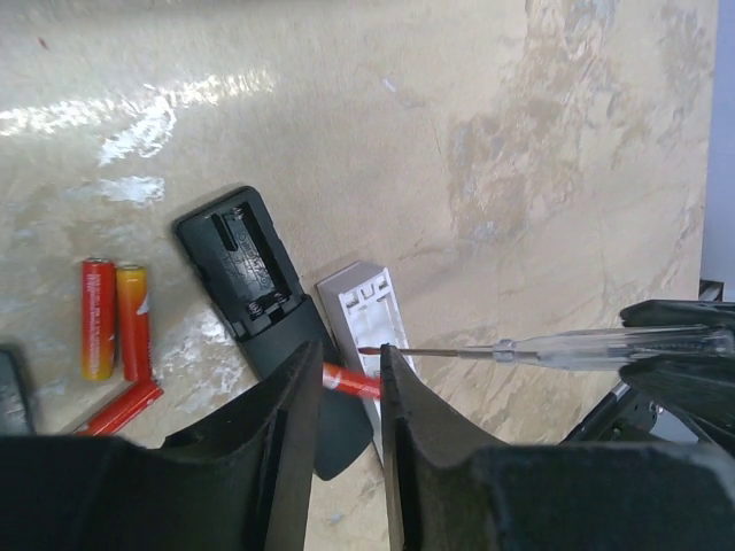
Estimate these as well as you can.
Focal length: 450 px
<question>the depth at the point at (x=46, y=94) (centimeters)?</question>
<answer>14.3 cm</answer>
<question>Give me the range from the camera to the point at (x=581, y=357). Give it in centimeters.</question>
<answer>14.3 cm</answer>
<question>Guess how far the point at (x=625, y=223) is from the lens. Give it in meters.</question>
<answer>0.398 m</answer>
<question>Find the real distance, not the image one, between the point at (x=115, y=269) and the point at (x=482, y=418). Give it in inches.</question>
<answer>10.2 in</answer>
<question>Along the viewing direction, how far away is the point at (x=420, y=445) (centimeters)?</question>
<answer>6.8 cm</answer>
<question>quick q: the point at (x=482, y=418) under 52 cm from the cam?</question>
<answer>Yep</answer>
